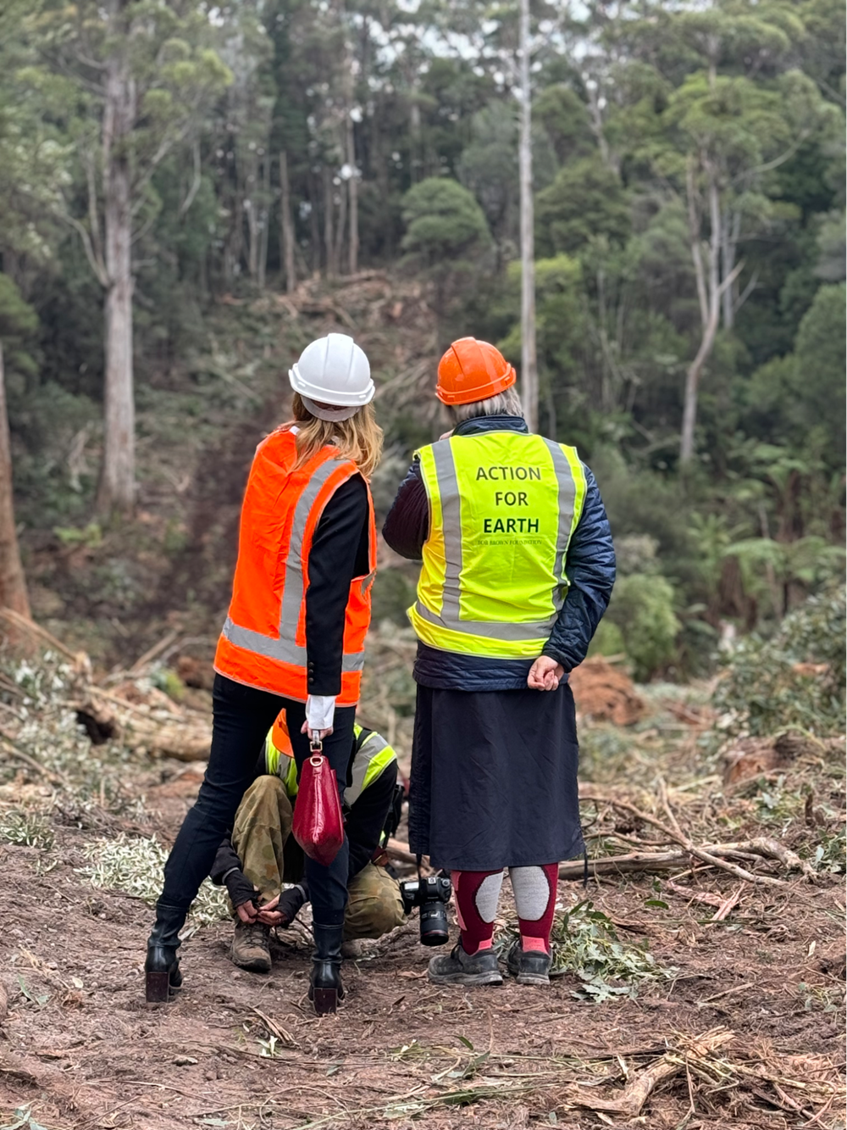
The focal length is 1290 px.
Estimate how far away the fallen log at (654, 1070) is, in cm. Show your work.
Edges: (567, 1105), (733, 1036)
Actual span ≈ 42.2 cm
Apparent span = sqrt((733 - 567)^2 + (1105 - 1036)^2) = 180 px
Distance = focal length * actual span / apparent span = 1290 * 42.2 / 180 = 302.4 cm
